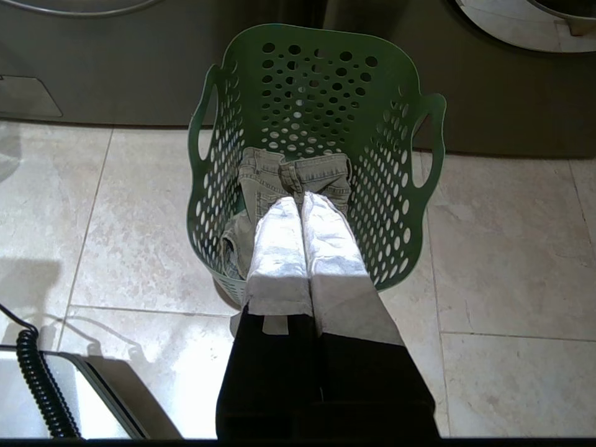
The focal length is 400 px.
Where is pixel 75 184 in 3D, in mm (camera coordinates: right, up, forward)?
(-441, 79, 756)

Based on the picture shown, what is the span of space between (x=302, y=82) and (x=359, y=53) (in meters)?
0.103

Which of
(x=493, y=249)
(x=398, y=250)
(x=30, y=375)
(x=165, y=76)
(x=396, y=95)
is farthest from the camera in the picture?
(x=493, y=249)

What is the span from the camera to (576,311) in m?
0.774

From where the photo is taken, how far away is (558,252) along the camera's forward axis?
2.684 feet

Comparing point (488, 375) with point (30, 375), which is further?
point (488, 375)

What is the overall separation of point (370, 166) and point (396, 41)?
0.641 ft

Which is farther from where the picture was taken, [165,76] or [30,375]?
[165,76]

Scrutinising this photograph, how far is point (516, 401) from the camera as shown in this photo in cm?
69.5

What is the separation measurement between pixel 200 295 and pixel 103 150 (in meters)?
0.371

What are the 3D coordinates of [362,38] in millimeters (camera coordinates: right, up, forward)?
(91, 264, 576)

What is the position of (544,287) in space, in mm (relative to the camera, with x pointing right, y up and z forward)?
(462, -121, 786)

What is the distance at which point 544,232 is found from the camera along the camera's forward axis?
833 mm

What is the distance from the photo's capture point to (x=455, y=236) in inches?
31.80

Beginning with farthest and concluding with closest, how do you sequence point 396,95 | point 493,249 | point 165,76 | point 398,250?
point 493,249 → point 165,76 → point 396,95 → point 398,250

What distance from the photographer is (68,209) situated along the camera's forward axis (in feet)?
2.405

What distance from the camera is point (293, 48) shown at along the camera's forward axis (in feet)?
2.003

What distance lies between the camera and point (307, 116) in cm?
71.5

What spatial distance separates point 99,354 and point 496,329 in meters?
0.693

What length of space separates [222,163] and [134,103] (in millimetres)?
298

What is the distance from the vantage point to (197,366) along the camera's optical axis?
65.3 cm

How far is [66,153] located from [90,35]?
27.8cm

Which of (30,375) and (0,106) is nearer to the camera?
(30,375)
